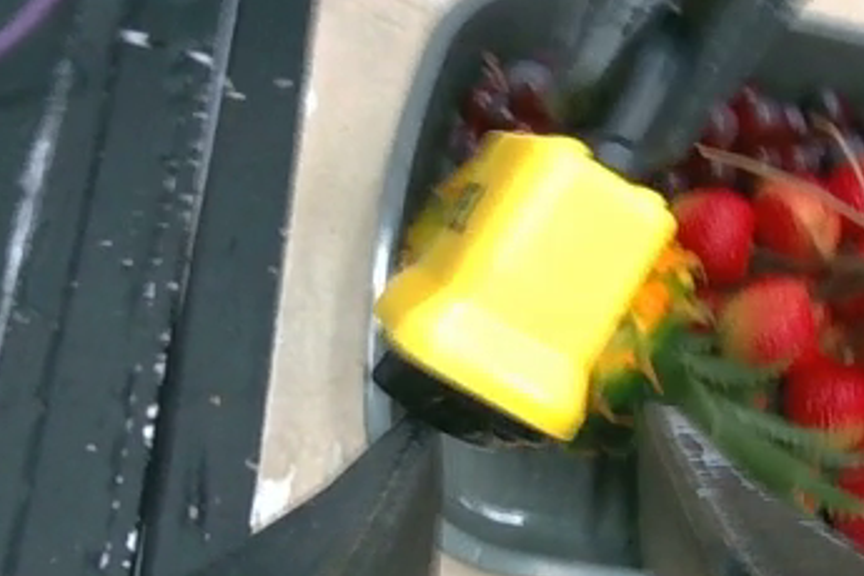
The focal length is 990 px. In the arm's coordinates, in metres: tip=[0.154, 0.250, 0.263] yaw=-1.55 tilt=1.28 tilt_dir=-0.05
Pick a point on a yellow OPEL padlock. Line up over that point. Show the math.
Yellow OPEL padlock: pixel (529, 254)
Going straight down, the gripper lands at: (543, 426)
Gap right in the image ≈ -0.008 m
Gap up in the image ≈ 0.015 m
Image right, in the arm's axes = (cos(yaw), sin(yaw)) = (cos(-1.55), sin(-1.55)) = (0.021, -1.000)
Image up, in the arm's axes = (-sin(yaw), cos(yaw)) = (1.000, 0.021)
Move = gap right · image right + gap up · image up = -0.008 · (0.021, -1.000) + 0.015 · (1.000, 0.021) = (0.015, 0.008) m
Goal = tip + move = (0.154, 0.250) + (0.015, 0.008) = (0.169, 0.258) m
Distance to move = √(0.015² + 0.008²) = 0.017 m
Lined up before the move (within 0.02 m)? 0.017 < 0.02, so yes
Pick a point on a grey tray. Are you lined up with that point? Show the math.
Grey tray: pixel (547, 517)
Going straight down, the gripper lands at: (543, 426)
Gap right in the image ≈ 0.051 m
Gap up in the image ≈ 0.035 m, ignoring height (the point only appears below the landing spot because of the viewpoint)
Image right, in the arm's axes = (cos(yaw), sin(yaw)) = (cos(-1.55), sin(-1.55)) = (0.021, -1.000)
Image up, in the arm's axes = (-sin(yaw), cos(yaw)) = (1.000, 0.021)
Move = gap right · image right + gap up · image up = 0.051 · (0.021, -1.000) + 0.035 · (1.000, 0.021) = (0.036, -0.050) m
Goal = tip + move = (0.154, 0.250) + (0.036, -0.050) = (0.190, 0.200) m
Distance to move = √(0.036² + (-0.050)²) = 0.062 m
Lined up (within 0.02 m)? 0.062 ≥ 0.02, so no
